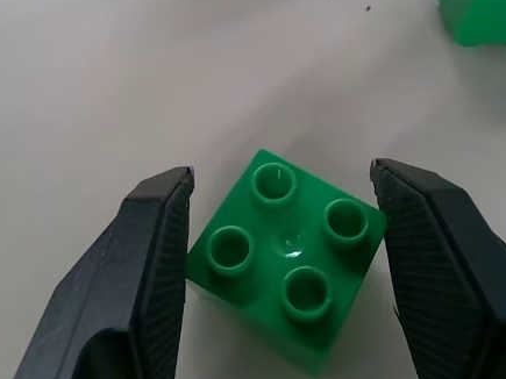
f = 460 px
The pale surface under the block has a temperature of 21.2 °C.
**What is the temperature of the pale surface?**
21.2 °C

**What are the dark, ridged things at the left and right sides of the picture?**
The gripper's fingers

**What's the green block at (287, 258)'s width, in cm?**
3.2 cm.

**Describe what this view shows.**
A green toy building block sits between two dark, ridged gripper fingers above a pale, plain surface. Part of another green object shows at the top right corner, and there is a small dark speck near the top.

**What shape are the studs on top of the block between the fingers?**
They are round, hollow cylinders.

